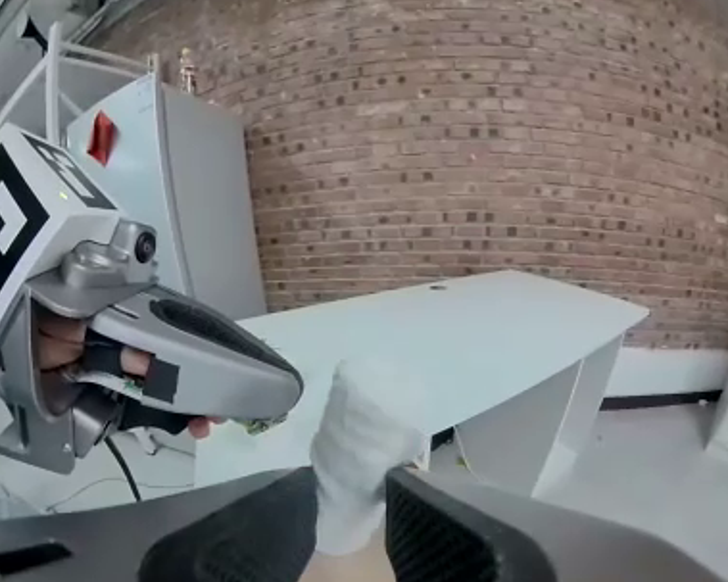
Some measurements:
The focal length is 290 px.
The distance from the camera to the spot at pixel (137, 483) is 928 mm.
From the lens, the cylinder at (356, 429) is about 95 mm away.
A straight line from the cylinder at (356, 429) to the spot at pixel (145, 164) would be 1050 mm long.
